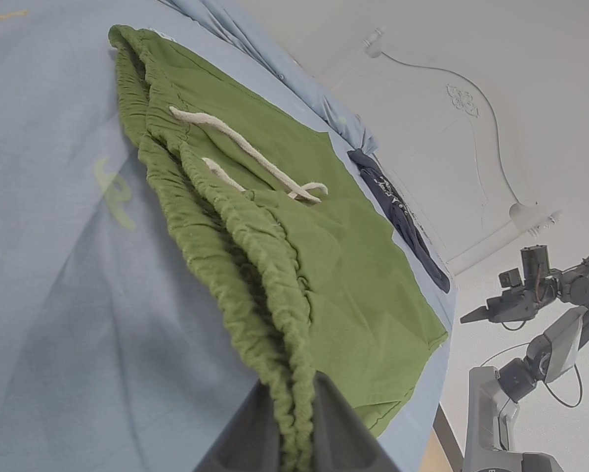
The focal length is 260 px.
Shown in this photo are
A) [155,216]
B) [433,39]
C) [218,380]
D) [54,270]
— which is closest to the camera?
[54,270]

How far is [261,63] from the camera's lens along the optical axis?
659 millimetres

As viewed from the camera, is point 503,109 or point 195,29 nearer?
point 195,29

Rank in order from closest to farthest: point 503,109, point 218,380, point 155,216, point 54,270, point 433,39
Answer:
point 54,270, point 218,380, point 155,216, point 503,109, point 433,39

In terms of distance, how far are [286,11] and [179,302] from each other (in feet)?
6.785

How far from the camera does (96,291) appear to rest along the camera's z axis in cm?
9.4

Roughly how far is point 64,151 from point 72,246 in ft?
0.206

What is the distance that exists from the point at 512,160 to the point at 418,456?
1.273 metres

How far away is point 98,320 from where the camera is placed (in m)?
0.088

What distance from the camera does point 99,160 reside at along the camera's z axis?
127 mm

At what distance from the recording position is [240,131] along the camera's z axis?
0.788ft

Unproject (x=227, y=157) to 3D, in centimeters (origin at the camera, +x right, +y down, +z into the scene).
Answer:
(-5.4, -6.3, 19.7)

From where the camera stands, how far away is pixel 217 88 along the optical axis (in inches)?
10.66

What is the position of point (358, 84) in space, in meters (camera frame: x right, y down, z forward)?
(0.393, -0.915, 1.394)

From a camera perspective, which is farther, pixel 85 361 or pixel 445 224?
pixel 445 224

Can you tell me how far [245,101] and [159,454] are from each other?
35.9cm

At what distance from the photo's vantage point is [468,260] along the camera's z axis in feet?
3.466

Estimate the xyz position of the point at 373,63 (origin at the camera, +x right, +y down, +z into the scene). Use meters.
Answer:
(0.479, -1.036, 1.336)

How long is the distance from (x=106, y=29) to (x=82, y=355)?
0.338 m

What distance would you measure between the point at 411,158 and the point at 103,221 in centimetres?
135.8

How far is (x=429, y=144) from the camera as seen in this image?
115.7 centimetres

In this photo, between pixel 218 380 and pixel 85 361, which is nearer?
pixel 85 361

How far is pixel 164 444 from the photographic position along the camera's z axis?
0.079m
